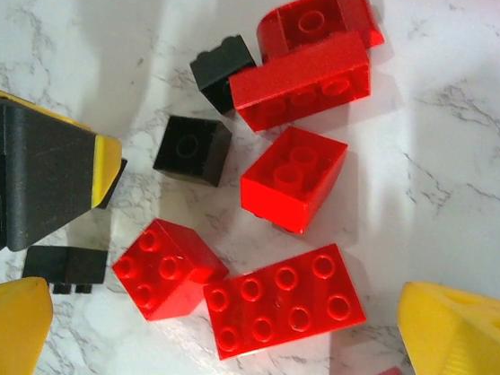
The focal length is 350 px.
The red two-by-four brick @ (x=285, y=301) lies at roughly 14.5 centimetres from the camera.
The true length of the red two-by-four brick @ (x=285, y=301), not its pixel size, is 6.2 centimetres.
